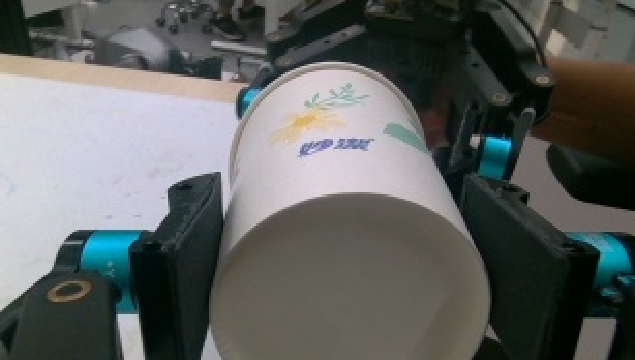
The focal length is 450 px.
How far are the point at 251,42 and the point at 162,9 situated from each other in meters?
1.023

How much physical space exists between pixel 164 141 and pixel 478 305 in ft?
1.235

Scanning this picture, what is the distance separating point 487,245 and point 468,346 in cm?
1.9

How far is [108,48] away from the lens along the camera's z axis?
1870 mm

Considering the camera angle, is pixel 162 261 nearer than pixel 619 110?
Yes

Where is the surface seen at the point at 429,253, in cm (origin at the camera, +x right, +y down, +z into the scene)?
(1.9, 1.2, 7.5)

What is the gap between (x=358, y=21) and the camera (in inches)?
8.85

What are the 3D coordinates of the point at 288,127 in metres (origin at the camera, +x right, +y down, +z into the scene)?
(-0.007, -0.012, 0.102)

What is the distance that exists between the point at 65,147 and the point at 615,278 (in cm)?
40.9

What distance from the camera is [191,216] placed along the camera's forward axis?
7.8 centimetres

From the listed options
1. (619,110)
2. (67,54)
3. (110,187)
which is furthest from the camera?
(67,54)

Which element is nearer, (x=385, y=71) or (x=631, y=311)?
(x=631, y=311)

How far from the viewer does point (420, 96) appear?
0.237m

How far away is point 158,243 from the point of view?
7.0 cm

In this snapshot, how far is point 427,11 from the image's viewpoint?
0.207 m

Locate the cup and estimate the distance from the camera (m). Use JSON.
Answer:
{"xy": [350, 255], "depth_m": 0.075}

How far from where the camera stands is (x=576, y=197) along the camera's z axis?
0.363 metres

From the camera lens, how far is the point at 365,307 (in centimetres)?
7.9
